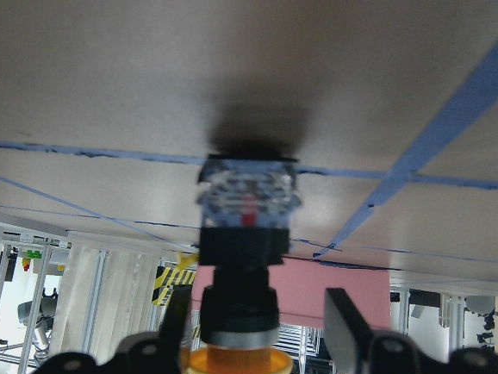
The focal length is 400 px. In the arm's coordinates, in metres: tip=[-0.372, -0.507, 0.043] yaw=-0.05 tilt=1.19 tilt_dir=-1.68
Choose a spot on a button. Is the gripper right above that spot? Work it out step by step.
Button: at (244, 258)
Where the gripper would land: (275, 168)
Error right in the picture ≈ -0.008 m
Error up in the picture ≈ 0.017 m, after correcting for the viewing angle (in raw pixels, the point is below the landing spot)
Picture right, in the arm's axes = (cos(yaw), sin(yaw)) = (cos(-0.05), sin(-0.05)) = (0.999, -0.050)
Picture up, in the arm's axes = (-sin(yaw), cos(yaw)) = (0.050, 0.999)
Move = error right · picture right + error up · picture up = -0.008 · (0.999, -0.050) + 0.017 · (0.050, 0.999) = (-0.007, 0.017) m
Goal = tip + move = (-0.372, -0.507) + (-0.007, 0.017) = (-0.379, -0.490) m
Length of the move = √((-0.007)² + 0.017²) = 0.018 m
Lined up (within 0.02 m)? 0.018 < 0.02, so yes
